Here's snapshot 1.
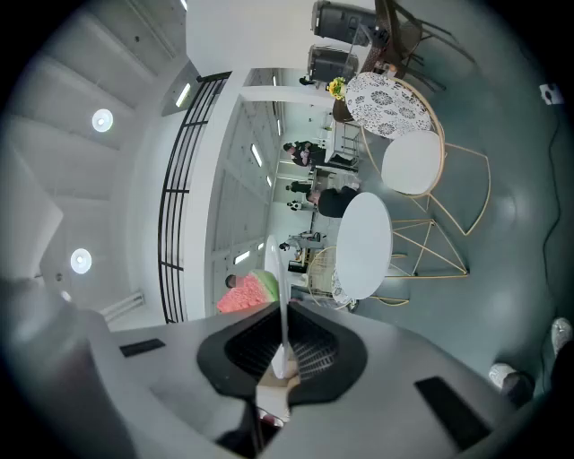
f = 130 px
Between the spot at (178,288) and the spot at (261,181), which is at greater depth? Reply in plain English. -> The spot at (261,181), it's more distant.
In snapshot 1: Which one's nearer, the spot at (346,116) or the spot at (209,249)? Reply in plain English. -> The spot at (346,116) is closest.
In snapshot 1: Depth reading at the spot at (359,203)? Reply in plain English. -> It's 0.61 m away.
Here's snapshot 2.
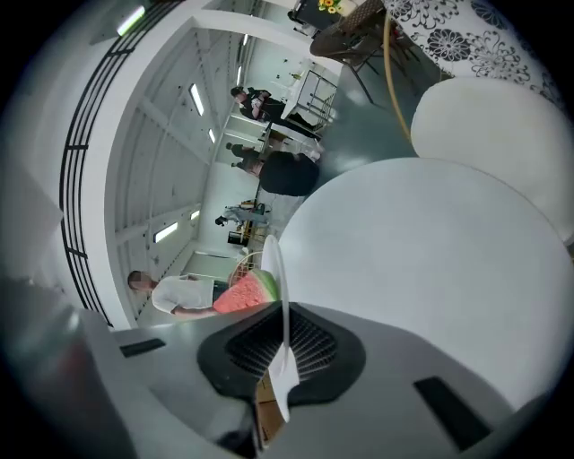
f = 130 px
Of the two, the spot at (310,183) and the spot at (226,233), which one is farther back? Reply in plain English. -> The spot at (226,233) lies farther out.
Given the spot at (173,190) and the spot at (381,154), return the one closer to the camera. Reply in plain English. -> Closer: the spot at (381,154)
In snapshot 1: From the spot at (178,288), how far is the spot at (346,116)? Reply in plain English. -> roughly 3.87 m
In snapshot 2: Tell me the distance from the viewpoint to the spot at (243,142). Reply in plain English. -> Roughly 5.19 m from the viewpoint.
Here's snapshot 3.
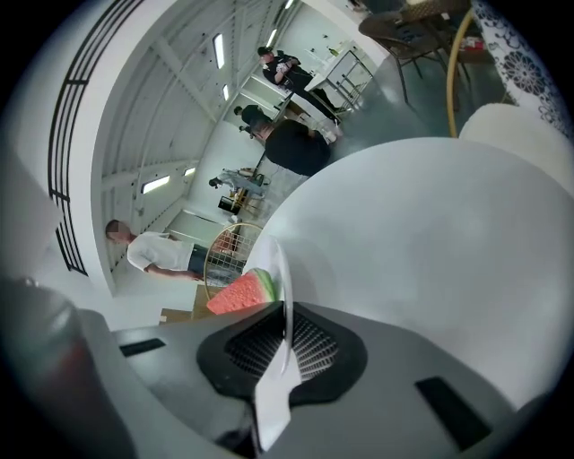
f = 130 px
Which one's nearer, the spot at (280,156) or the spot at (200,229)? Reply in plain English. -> Closer: the spot at (280,156)
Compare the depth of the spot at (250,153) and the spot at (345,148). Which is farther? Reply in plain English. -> The spot at (250,153) is deeper.
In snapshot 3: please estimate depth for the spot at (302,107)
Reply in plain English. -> Looks like 2.76 m.
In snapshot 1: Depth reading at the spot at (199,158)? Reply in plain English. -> About 1.92 m.
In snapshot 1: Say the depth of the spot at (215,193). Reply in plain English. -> The spot at (215,193) sits about 2.08 m away.
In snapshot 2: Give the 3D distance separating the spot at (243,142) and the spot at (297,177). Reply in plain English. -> They're about 5.64 m apart.
